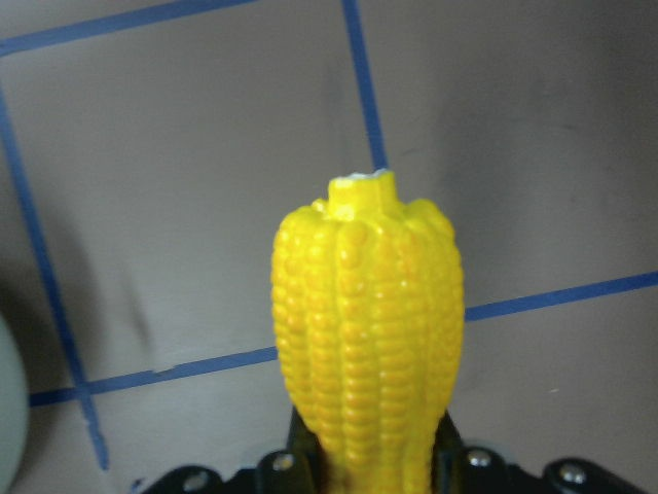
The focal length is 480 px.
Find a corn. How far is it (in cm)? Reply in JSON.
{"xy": [368, 292], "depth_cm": 10.9}
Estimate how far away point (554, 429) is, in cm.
34.7
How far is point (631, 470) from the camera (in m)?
0.35
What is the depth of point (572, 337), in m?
0.34
